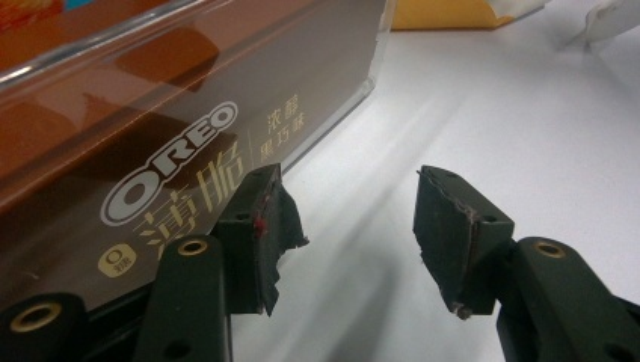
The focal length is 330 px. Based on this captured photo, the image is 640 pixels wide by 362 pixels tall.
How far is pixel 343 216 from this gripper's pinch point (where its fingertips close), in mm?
20

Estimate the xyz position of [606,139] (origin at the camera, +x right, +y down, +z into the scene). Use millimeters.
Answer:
(144, -21, 164)

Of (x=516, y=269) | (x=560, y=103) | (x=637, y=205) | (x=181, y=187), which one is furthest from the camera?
(x=560, y=103)

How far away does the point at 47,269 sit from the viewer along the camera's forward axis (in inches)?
2.62

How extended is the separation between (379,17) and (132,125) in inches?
4.43

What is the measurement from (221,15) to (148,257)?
2.58 inches

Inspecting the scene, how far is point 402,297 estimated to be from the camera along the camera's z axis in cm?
11.1

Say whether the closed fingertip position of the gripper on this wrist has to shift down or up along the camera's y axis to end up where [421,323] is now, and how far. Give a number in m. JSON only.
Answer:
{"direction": "down", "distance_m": 0.045}

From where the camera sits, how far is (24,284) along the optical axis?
6.4 centimetres

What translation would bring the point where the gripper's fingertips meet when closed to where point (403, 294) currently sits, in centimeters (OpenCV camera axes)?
(1.9, 3.7, 0.0)

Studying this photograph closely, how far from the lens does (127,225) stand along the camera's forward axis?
0.257 ft

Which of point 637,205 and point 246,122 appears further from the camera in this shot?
point 637,205

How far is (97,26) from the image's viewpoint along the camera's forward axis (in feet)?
0.27

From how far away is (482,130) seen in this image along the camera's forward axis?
162 mm

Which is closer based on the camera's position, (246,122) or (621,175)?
(246,122)

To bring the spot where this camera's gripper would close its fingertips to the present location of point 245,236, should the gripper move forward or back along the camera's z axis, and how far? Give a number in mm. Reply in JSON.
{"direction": "back", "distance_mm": 44}

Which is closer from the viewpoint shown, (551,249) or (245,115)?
(551,249)

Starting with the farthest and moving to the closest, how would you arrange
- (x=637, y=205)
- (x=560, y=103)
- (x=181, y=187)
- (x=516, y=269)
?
(x=560, y=103)
(x=637, y=205)
(x=181, y=187)
(x=516, y=269)

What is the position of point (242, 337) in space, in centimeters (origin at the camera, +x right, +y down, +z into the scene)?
(-2.4, 4.8, 10.1)

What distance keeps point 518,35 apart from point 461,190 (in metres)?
0.20

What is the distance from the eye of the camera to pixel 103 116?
0.201 ft

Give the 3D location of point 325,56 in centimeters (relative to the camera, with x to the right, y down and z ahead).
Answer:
(0.2, -4.5, 11.7)

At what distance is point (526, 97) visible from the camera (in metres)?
0.18

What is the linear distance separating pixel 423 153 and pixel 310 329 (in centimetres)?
9.1

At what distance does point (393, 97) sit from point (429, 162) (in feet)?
0.14

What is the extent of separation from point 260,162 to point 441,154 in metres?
0.09

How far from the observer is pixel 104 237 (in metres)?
0.07
